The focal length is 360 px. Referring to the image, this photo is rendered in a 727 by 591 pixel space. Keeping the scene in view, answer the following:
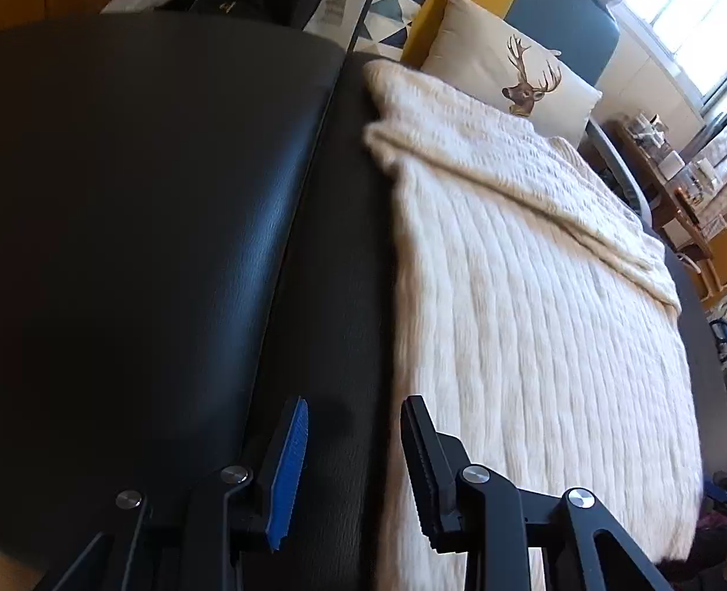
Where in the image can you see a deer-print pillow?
(520, 78)

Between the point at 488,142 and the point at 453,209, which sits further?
the point at 488,142

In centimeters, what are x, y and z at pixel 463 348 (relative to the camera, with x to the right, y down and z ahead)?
(5.0, 2.6, 17.4)

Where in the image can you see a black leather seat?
(95, 218)

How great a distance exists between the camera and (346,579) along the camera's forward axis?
10.7 centimetres

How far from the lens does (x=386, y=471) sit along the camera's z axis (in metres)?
0.137

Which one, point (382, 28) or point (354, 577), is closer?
point (354, 577)

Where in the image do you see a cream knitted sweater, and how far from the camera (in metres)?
(532, 300), 0.219 metres

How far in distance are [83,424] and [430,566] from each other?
151 millimetres

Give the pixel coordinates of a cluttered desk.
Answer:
(695, 189)

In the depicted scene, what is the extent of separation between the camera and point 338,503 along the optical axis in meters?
0.124

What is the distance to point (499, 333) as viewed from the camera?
0.191m

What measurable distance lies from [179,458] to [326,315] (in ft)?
0.308

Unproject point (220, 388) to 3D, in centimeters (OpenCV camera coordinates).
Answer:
(-5.9, 3.8, 13.6)

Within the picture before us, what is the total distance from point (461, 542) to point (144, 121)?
28.8 centimetres

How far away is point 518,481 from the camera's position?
0.148 meters

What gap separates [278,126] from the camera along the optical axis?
244mm

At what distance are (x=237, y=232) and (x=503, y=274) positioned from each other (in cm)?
16.1

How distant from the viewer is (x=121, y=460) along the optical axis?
0.104 metres

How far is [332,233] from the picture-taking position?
0.201 m

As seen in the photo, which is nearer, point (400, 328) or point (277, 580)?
point (277, 580)

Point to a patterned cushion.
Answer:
(392, 3)
